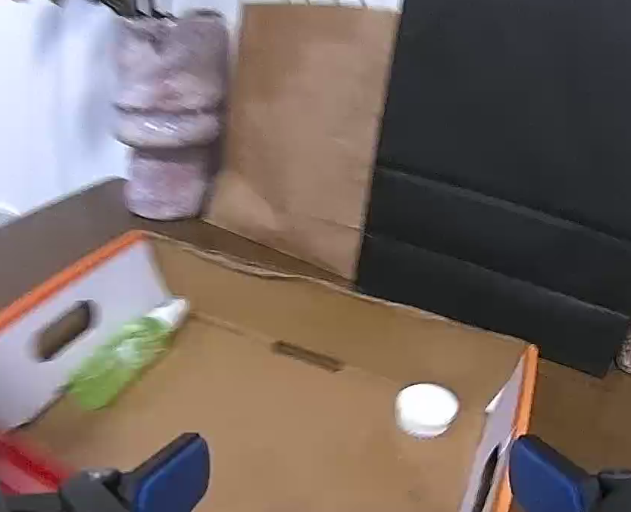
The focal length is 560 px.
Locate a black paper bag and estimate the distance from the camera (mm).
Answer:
(535, 143), 418 mm

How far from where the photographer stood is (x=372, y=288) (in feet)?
1.766

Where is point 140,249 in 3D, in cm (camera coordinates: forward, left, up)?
(46.3, 14.8, 0.7)

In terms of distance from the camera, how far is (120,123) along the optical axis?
61.2cm

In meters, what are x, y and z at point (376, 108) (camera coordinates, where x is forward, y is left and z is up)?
(0.515, -0.056, 0.139)

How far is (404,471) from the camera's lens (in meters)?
0.342

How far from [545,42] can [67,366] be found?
433 millimetres

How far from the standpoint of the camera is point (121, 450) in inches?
13.33

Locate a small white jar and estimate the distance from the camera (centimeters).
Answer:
[426,409], 37.4 centimeters

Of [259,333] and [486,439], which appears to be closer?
[486,439]

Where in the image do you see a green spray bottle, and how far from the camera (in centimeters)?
(126, 351), 38.9 centimeters

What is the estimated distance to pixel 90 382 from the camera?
362 millimetres

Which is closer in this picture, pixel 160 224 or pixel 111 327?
pixel 111 327

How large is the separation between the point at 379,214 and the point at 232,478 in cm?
27.6

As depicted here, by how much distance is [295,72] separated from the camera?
0.557 meters

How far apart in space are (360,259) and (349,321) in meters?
0.130

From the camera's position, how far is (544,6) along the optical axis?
0.377 metres

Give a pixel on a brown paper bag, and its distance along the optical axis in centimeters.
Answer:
[307, 128], 56.0 centimeters

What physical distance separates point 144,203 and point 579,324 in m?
0.499

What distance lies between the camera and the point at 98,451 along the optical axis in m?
0.336

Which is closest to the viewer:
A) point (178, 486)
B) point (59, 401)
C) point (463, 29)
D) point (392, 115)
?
point (178, 486)
